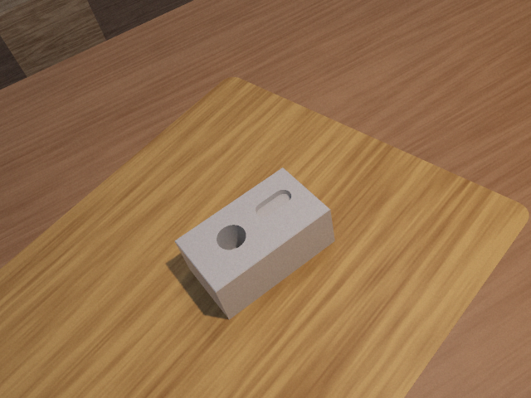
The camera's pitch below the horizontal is 50 deg.
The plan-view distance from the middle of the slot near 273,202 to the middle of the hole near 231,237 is 3 cm.
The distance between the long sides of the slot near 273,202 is 1 cm.
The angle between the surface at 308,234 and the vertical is 0 deg.
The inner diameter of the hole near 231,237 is 2 cm.
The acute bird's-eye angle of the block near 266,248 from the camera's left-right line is 36 deg.
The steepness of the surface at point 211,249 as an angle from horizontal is 0 deg.
